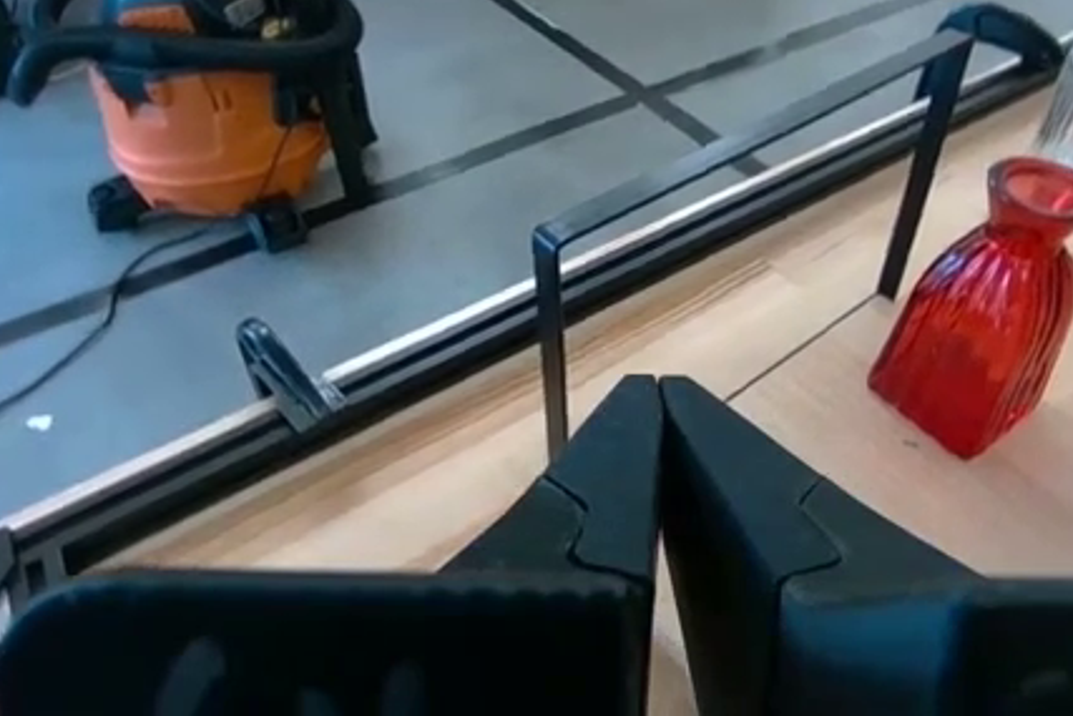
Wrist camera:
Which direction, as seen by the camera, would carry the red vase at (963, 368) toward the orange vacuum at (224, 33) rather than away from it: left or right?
left
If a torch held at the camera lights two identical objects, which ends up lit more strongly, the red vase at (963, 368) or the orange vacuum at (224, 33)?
the red vase
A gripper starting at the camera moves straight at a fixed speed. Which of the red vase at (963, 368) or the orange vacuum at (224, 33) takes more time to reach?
the orange vacuum
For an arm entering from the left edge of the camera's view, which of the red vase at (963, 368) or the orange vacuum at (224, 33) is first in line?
the orange vacuum
